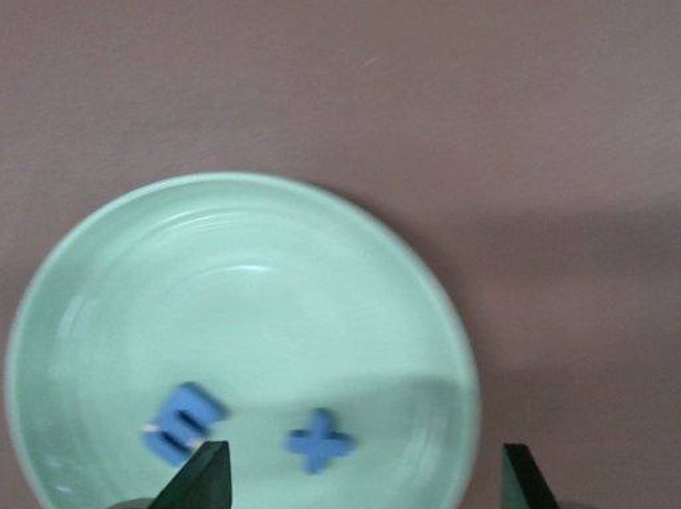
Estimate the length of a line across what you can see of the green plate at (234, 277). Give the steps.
Physical size ≈ 20.0 cm
Edges: (4, 383), (477, 383)
Size in pixels = 477 - 4 = 473 px
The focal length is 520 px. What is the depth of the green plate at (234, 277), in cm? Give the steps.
Depth = focal length · physical size / size in pixels = 520 · 20.0 / 473 = 22.0 cm
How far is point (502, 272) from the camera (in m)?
0.230
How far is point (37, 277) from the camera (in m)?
0.210
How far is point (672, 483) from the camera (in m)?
0.244
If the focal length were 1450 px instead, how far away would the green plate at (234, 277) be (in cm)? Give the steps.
Depth = focal length · physical size / size in pixels = 1450 · 20.0 / 473 = 61.3 cm
